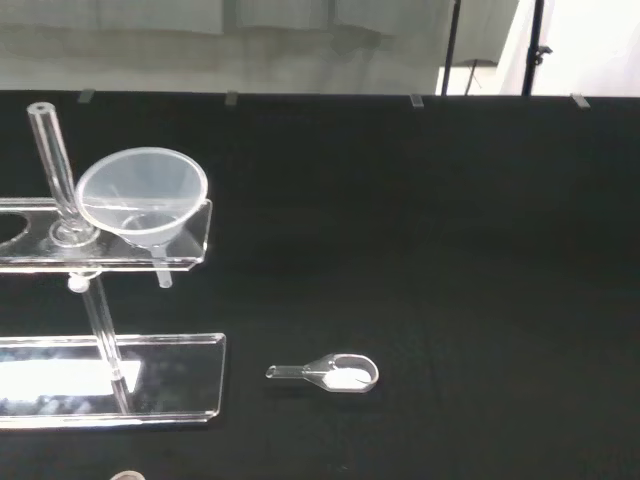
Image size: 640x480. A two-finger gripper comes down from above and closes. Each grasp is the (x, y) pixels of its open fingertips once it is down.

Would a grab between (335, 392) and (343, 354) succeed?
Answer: Yes

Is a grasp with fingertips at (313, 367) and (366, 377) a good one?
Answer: No

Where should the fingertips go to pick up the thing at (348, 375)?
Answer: [[334, 400], [348, 346]]

